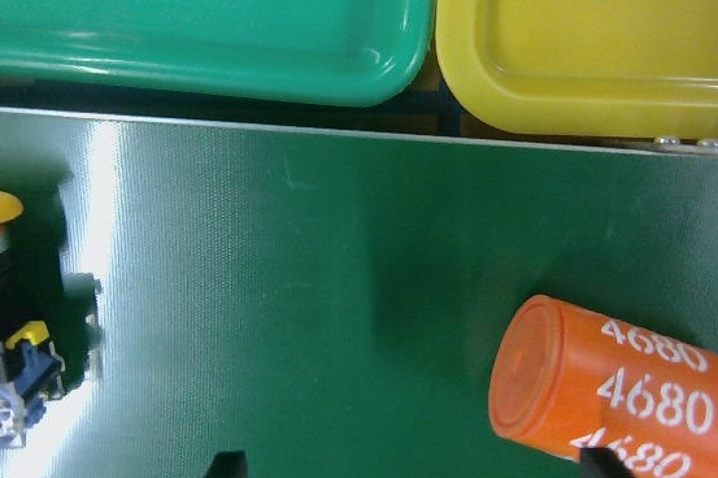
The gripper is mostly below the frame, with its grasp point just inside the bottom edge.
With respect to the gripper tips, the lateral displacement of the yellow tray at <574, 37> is 7.5 cm to the right.
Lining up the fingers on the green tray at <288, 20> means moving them 4.3 cm to the left and 14.1 cm up.
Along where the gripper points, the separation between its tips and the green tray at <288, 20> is 10.2 cm.
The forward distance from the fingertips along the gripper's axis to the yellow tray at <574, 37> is 10.6 cm.
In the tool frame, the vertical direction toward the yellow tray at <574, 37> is up.
